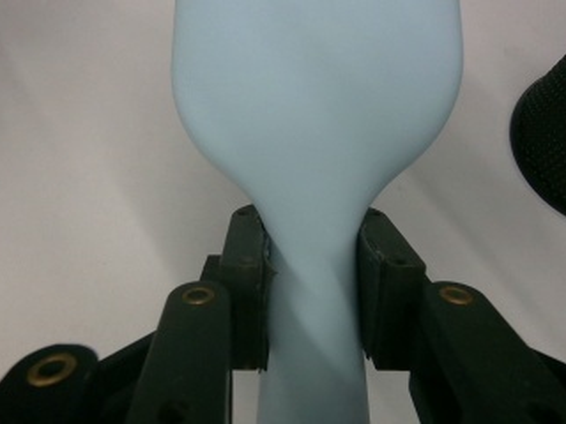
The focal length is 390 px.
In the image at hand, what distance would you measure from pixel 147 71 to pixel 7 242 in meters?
0.105

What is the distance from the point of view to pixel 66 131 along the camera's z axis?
0.604ft

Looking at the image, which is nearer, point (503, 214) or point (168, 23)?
point (503, 214)

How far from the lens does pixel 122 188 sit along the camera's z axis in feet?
0.575

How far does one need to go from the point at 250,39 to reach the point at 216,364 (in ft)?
0.180

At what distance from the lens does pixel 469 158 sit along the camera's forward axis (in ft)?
0.585

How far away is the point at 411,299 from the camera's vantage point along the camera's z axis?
0.242 ft

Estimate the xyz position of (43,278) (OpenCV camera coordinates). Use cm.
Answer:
(-10.3, 2.9, 16.3)

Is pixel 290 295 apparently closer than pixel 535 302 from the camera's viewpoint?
Yes

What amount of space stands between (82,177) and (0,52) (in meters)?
0.091

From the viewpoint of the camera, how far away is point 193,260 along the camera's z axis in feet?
0.541

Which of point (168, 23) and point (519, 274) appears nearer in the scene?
point (519, 274)

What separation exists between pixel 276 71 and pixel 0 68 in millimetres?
199

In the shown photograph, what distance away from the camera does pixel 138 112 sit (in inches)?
7.37

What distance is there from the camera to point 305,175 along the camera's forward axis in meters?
0.073

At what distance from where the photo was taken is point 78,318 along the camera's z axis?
0.517 feet

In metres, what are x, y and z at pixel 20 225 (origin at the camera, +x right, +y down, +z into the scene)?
(-0.119, 0.006, 0.170)

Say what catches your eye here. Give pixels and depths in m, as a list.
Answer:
- hairbrush (315,133): 0.071 m
